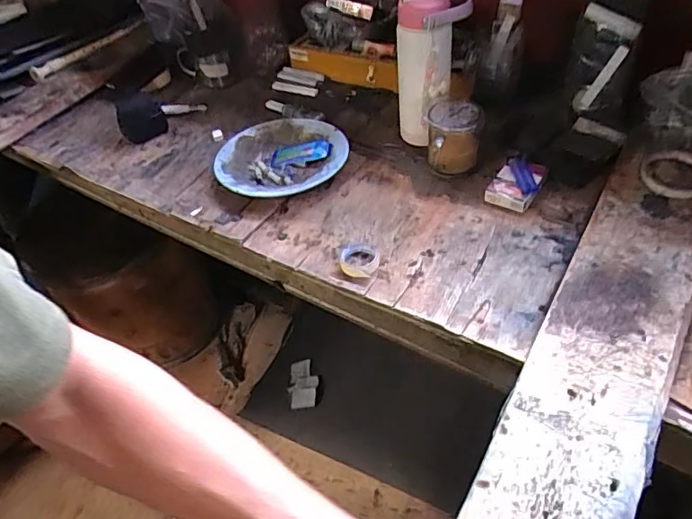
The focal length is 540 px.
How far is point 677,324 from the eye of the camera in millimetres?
555

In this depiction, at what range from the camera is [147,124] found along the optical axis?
93.1 cm

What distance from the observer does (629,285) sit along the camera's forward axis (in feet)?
1.951

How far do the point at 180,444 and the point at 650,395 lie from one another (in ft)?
1.383

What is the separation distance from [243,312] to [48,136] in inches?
35.38

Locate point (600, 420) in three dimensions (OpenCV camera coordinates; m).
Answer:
(0.233, 0.148, 0.494)

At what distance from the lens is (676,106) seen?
0.699 m

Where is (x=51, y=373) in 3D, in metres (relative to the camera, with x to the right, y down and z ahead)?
(-0.156, 0.060, 0.294)

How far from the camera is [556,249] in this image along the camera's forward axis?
2.195ft

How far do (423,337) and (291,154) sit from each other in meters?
0.361

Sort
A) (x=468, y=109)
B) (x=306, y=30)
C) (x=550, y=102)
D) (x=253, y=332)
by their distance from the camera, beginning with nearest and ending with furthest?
(x=468, y=109)
(x=550, y=102)
(x=306, y=30)
(x=253, y=332)

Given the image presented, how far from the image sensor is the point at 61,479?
1.469 metres

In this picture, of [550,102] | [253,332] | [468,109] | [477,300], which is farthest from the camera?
[253,332]

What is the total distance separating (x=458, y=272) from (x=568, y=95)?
1.303 ft

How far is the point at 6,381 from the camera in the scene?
0.266 metres

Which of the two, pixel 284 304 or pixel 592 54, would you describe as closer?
pixel 592 54

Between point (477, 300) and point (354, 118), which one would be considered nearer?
point (477, 300)

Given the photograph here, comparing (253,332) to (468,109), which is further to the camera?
(253,332)

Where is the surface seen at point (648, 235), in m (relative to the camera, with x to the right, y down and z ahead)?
(0.365, -0.029, 0.647)

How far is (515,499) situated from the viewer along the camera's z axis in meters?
0.457

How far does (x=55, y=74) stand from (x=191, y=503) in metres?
1.039

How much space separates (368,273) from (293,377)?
0.947 meters

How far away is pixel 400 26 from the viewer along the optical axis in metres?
0.773
